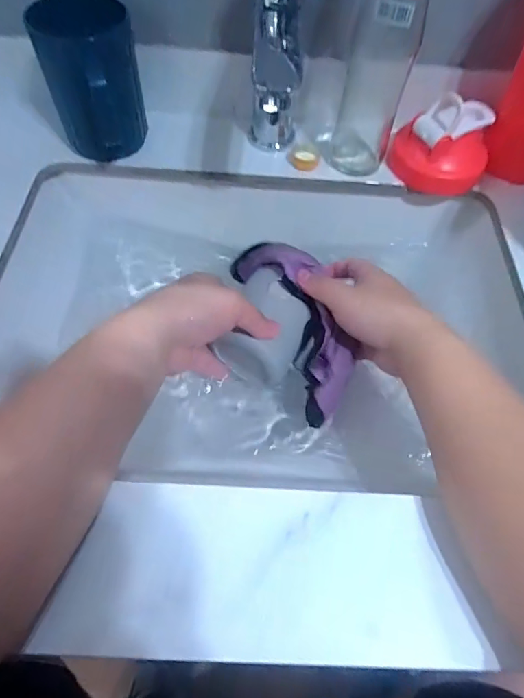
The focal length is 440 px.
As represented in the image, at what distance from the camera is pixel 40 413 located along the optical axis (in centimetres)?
25.0

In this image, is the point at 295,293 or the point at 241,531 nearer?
the point at 241,531

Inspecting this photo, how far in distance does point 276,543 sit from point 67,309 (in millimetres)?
315

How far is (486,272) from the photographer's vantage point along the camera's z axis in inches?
16.51

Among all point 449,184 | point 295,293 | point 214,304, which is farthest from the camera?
point 449,184

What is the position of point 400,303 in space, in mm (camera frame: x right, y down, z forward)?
(107, -35, 338)

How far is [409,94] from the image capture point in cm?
45.0

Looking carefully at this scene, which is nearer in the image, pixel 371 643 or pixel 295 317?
pixel 371 643

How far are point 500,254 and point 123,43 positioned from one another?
1.236ft

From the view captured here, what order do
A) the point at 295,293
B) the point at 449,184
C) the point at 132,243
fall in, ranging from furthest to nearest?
the point at 132,243, the point at 449,184, the point at 295,293

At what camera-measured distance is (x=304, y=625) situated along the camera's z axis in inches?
9.73

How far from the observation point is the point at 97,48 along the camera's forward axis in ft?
1.154

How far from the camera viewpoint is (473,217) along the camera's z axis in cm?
44.4

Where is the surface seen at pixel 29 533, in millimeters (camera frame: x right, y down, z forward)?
(-122, 96, 230)

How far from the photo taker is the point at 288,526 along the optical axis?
27.3 cm

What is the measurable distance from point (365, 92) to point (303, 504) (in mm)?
390

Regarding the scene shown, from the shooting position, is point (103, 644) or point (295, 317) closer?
point (103, 644)

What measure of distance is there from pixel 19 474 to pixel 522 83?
0.490m

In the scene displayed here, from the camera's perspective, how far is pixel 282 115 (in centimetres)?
43.3

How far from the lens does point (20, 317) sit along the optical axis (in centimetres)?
41.0

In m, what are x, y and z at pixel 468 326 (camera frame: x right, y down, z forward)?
(0.205, -0.023, 0.437)

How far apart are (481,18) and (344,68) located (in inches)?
5.09

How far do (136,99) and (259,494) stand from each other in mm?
365
